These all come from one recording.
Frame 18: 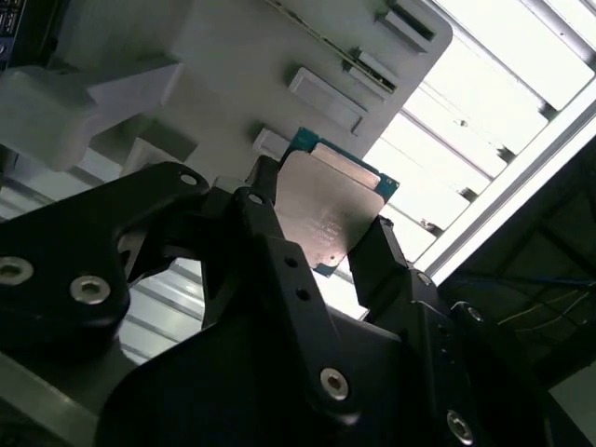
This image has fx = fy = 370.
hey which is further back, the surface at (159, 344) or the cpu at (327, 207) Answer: surface at (159, 344)
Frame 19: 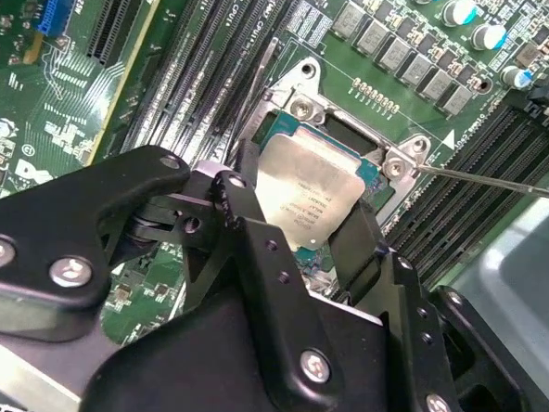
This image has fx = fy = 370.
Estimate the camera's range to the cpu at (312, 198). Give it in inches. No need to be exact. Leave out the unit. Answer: 6
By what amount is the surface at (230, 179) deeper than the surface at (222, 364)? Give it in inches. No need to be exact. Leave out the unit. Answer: 2
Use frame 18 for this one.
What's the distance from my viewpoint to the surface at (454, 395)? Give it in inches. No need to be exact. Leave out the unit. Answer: 3
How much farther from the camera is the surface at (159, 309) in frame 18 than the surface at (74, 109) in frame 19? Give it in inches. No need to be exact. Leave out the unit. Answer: 8
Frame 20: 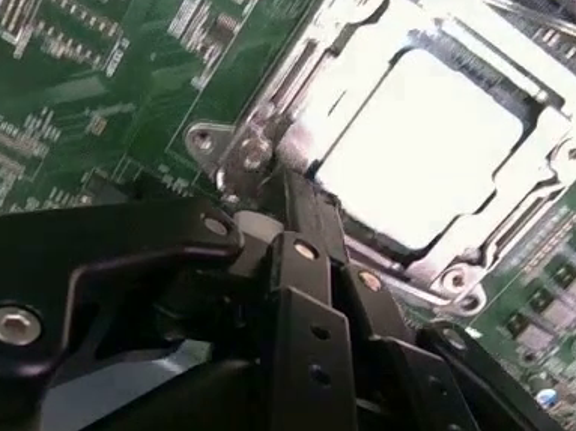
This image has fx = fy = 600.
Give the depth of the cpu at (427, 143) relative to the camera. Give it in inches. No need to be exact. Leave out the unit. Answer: 6
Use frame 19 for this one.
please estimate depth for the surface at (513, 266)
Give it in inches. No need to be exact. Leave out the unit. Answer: 7
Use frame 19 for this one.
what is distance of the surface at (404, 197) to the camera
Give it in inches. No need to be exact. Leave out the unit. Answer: 7
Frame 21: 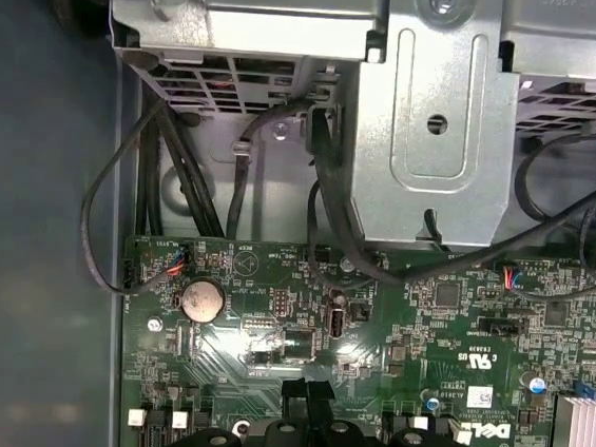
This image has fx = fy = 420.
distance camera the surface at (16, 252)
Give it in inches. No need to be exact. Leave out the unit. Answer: 5
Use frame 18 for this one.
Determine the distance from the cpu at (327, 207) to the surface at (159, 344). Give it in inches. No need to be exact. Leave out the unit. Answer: 12
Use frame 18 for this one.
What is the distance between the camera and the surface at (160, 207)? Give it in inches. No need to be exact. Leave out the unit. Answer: 4
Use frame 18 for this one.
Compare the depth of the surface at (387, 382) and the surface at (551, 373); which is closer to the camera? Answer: surface at (387, 382)
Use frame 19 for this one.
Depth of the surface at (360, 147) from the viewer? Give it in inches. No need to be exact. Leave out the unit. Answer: 6
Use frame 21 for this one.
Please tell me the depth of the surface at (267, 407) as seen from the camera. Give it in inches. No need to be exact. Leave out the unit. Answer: 8
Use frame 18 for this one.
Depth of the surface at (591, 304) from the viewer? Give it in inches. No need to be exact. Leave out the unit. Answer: 53
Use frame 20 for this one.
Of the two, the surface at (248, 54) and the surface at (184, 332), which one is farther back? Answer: surface at (248, 54)
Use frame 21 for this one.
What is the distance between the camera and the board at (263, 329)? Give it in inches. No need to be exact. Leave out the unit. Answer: 8
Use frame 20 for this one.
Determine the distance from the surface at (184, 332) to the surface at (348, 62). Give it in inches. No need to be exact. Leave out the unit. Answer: 3
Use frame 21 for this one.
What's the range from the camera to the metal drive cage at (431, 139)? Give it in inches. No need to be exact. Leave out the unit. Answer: 5
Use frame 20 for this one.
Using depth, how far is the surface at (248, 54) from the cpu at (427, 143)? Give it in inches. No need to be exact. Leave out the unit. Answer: 2
